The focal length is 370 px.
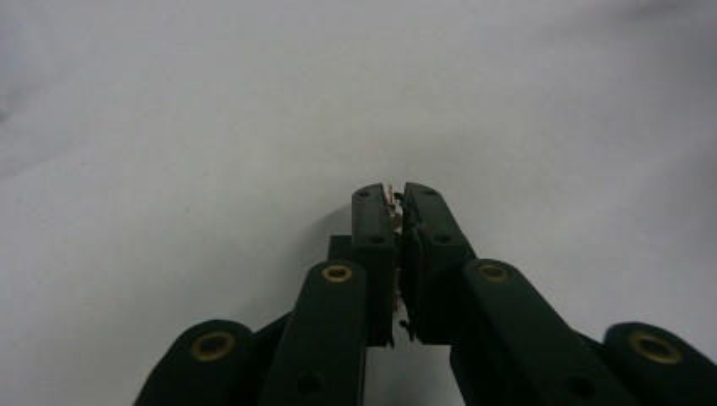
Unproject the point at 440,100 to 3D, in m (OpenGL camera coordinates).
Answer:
(0.032, 0.040, -0.143)

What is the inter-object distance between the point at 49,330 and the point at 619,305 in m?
0.164

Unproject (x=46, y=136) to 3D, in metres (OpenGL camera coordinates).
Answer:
(-0.110, 0.024, -0.128)

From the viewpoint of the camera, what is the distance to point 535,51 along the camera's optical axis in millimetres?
158

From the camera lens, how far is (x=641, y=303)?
0.365 feet

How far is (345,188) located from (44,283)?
0.305 feet

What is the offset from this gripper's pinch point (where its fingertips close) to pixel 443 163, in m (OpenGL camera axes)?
(0.021, 0.022, -0.017)

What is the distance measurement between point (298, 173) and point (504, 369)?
91mm

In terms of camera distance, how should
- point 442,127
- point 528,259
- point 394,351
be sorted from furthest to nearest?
point 442,127, point 528,259, point 394,351

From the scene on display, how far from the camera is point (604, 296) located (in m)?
0.111

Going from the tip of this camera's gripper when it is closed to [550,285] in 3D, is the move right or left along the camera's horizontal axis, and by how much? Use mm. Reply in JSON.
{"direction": "right", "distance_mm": 49}

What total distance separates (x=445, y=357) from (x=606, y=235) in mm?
70

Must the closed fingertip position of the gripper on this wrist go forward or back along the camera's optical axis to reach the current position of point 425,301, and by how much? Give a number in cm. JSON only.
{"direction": "back", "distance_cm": 3.6}

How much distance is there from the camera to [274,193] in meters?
0.122

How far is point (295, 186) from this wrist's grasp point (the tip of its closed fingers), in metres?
0.035

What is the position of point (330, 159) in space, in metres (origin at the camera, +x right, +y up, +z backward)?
(-0.010, 0.015, -0.129)

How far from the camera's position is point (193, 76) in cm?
14.3

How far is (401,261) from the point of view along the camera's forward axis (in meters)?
0.088

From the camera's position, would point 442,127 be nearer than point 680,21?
Yes

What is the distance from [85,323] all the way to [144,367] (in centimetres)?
2.2

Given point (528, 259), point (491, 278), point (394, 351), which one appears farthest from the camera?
point (528, 259)

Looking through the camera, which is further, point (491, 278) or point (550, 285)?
point (550, 285)

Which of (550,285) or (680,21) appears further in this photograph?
(680,21)

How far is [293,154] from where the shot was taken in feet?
0.424

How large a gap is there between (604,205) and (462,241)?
0.079 meters

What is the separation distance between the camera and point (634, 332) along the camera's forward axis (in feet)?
0.201

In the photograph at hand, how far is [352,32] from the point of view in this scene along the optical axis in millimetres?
158
